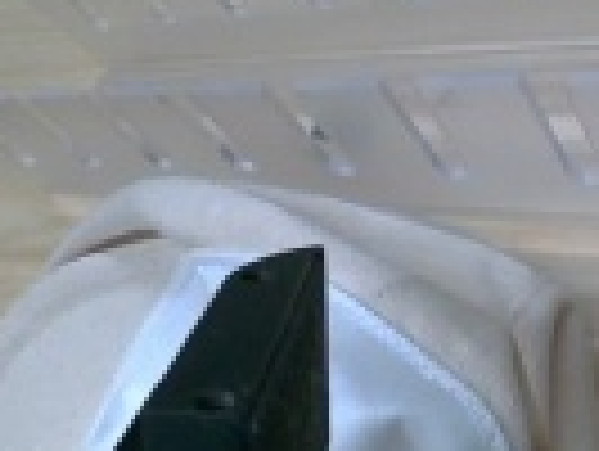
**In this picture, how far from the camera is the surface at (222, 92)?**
26.7 centimetres.

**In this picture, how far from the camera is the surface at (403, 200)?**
28.7 centimetres.

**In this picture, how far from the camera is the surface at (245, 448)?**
7.3 centimetres.

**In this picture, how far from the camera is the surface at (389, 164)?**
26.9 centimetres.

